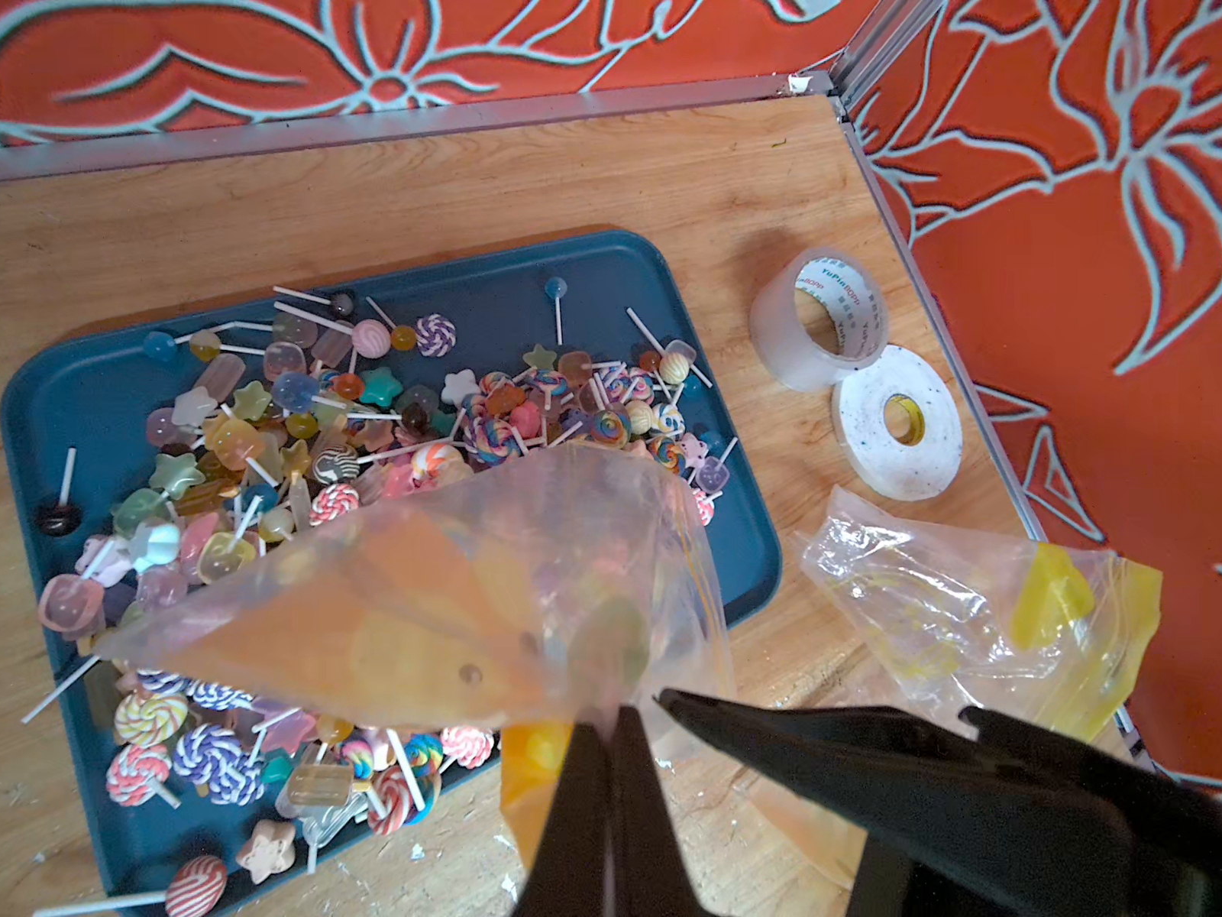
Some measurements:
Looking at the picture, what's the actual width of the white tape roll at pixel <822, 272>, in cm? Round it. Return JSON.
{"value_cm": 10}
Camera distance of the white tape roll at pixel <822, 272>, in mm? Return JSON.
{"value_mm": 401}
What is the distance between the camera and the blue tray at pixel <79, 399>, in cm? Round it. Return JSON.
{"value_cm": 27}
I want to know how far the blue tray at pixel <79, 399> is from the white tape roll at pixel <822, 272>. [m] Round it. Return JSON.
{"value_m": 0.48}
